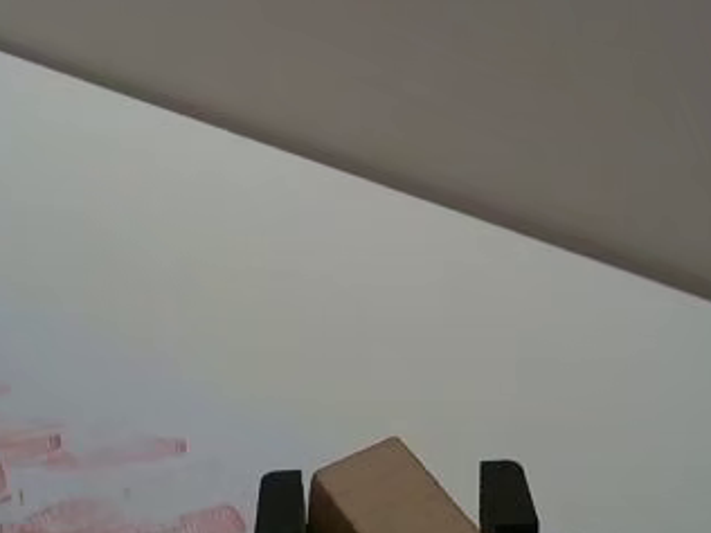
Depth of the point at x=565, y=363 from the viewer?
12.3 inches

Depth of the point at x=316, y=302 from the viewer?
12.8 inches

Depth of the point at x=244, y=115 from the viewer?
16.1 inches

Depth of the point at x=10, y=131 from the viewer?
15.3 inches

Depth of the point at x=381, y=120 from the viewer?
15.0 inches

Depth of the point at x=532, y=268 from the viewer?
13.8 inches

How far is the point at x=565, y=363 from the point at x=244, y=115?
7.5 inches

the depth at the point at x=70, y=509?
9.9 inches

